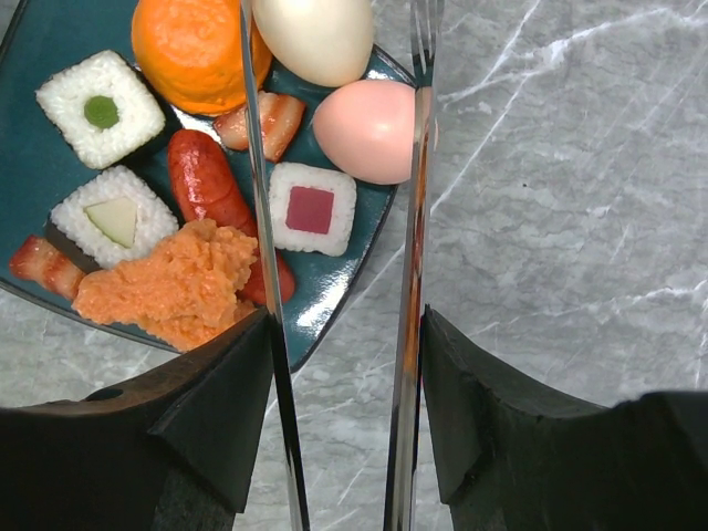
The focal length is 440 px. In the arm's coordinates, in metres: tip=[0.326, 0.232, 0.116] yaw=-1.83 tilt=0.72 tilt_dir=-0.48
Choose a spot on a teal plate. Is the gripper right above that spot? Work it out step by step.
Teal plate: pixel (328, 282)
Where the gripper would land: (322, 268)
Error right in the picture ≈ 0.003 m
Error up in the picture ≈ -0.007 m
Picture right, in the arm's axes = (cos(yaw), sin(yaw)) = (cos(-1.83), sin(-1.83)) = (-0.256, -0.967)
Picture up, in the arm's axes = (-sin(yaw), cos(yaw)) = (0.967, -0.256)
Move = error right · picture right + error up · picture up = 0.003 · (-0.256, -0.967) + (-0.007) · (0.967, -0.256) = (-0.008, -0.001) m
New position = tip + move = (0.326, 0.232) + (-0.008, -0.001) = (0.318, 0.231) m
Length of the move = √((-0.008)² + (-0.001)²) = 0.008 m
Lined up (within 0.02 m)? 0.008 < 0.02, so yes
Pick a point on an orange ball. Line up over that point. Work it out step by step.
Orange ball: pixel (188, 50)
Where the gripper would land: (322, 268)
Error right in the picture ≈ -0.058 m
Error up in the picture ≈ 0.101 m
Picture right, in the arm's axes = (cos(yaw), sin(yaw)) = (cos(-1.83), sin(-1.83)) = (-0.256, -0.967)
Picture up, in the arm's axes = (-sin(yaw), cos(yaw)) = (0.967, -0.256)
Move = error right · picture right + error up · picture up = -0.058 · (-0.256, -0.967) + 0.101 · (0.967, -0.256) = (0.113, 0.030) m
New position = tip + move = (0.326, 0.232) + (0.113, 0.030) = (0.439, 0.262) m
Length of the move = √(0.113² + 0.030²) = 0.117 m
Lined up before moving (within 0.02 m)? 0.117 ≥ 0.02, so no
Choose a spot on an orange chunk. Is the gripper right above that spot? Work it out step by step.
Orange chunk: pixel (166, 282)
Where the gripper would land: (322, 268)
Error right in the picture ≈ -0.066 m
Error up in the picture ≈ 0.007 m, after correcting for the viewing angle (in raw pixels, the point is below the landing spot)
Picture right, in the arm's axes = (cos(yaw), sin(yaw)) = (cos(-1.83), sin(-1.83)) = (-0.256, -0.967)
Picture up, in the arm's axes = (-sin(yaw), cos(yaw)) = (0.967, -0.256)
Move = error right · picture right + error up · picture up = -0.066 · (-0.256, -0.967) + 0.007 · (0.967, -0.256) = (0.024, 0.062) m
New position = tip + move = (0.326, 0.232) + (0.024, 0.062) = (0.350, 0.294) m
Length of the move = √(0.024² + 0.062²) = 0.066 m
Lined up (within 0.02 m)? 0.066 ≥ 0.02, so no
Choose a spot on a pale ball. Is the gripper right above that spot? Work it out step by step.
Pale ball: pixel (315, 33)
Where the gripper would land: (322, 268)
Error right in the picture ≈ -0.005 m
Error up in the picture ≈ 0.106 m
Picture right, in the arm's axes = (cos(yaw), sin(yaw)) = (cos(-1.83), sin(-1.83)) = (-0.256, -0.967)
Picture up, in the arm's axes = (-sin(yaw), cos(yaw)) = (0.967, -0.256)
Move = error right · picture right + error up · picture up = -0.005 · (-0.256, -0.967) + 0.106 · (0.967, -0.256) = (0.104, -0.022) m
New position = tip + move = (0.326, 0.232) + (0.104, -0.022) = (0.430, 0.210) m
Length of the move = √(0.104² + (-0.022)²) = 0.106 m
Lined up (within 0.02 m)? 0.106 ≥ 0.02, so no
